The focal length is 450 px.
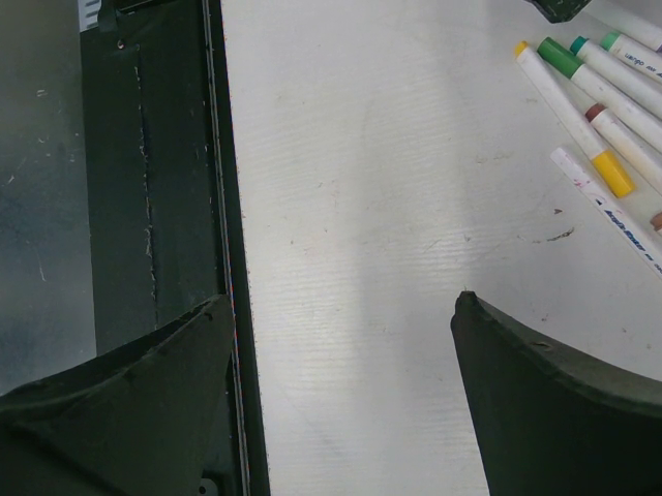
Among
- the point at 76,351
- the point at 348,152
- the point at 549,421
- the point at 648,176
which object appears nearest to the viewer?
the point at 549,421

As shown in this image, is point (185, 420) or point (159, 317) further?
point (159, 317)

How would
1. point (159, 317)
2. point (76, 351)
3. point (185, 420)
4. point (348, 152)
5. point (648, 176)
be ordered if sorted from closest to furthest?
1. point (185, 420)
2. point (648, 176)
3. point (348, 152)
4. point (159, 317)
5. point (76, 351)

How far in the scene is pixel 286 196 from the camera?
1.167 ft

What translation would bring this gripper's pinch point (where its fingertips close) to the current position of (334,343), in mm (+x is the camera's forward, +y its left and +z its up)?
(187, 1, -53)

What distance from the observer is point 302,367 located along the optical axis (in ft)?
1.128

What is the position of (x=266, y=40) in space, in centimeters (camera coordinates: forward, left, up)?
(36.8, 5.3, 17.0)

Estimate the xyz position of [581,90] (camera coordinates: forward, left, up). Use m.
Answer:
(0.289, -0.166, 0.104)

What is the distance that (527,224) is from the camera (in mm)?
297

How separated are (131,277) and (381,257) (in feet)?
0.738

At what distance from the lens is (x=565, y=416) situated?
0.073 meters

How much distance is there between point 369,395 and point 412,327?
6.0 centimetres

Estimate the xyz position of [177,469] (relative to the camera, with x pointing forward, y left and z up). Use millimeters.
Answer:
(101, 34, -50)

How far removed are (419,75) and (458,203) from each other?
9.9cm

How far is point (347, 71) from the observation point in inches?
13.57

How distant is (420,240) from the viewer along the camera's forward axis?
32.0 centimetres

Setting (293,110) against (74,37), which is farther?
(74,37)

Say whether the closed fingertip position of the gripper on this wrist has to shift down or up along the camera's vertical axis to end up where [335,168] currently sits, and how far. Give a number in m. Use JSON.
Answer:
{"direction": "up", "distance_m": 0.080}

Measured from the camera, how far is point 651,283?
0.893ft

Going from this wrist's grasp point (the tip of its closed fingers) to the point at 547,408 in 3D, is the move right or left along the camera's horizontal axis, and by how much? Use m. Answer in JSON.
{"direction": "right", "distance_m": 0.035}

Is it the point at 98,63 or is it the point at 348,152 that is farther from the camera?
the point at 98,63

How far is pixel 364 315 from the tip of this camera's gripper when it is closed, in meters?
0.185

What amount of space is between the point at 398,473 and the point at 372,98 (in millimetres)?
276

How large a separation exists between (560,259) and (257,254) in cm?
22.3

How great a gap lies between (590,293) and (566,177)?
78mm

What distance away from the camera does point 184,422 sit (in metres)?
0.105

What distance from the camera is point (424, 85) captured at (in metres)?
0.325
